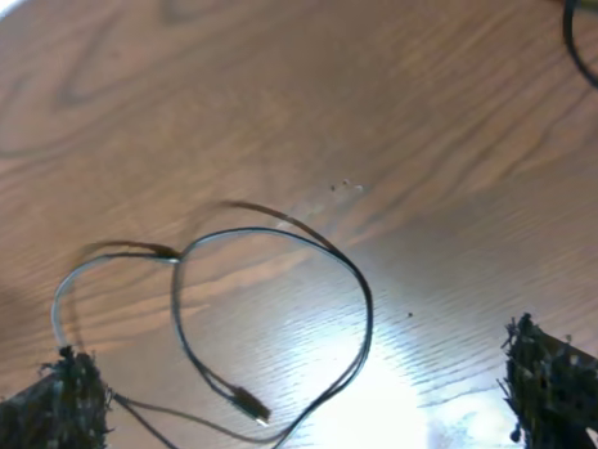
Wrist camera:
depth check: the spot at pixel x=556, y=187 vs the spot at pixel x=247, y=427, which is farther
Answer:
The spot at pixel x=247, y=427.
